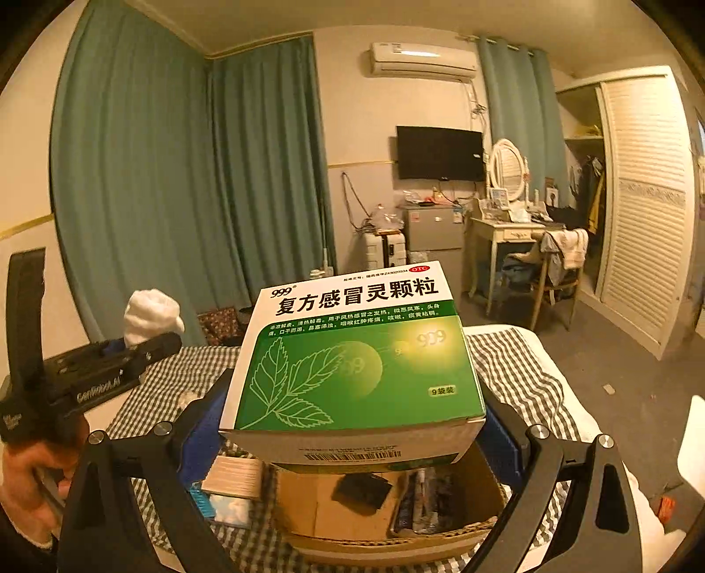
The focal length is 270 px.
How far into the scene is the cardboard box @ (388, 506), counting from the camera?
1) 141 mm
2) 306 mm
2)
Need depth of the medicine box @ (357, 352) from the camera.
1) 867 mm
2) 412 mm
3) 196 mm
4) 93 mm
4)
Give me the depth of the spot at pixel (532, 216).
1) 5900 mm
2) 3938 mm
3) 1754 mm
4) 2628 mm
3)
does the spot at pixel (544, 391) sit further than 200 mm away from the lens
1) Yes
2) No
1)
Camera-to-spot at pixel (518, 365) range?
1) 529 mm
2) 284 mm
1)
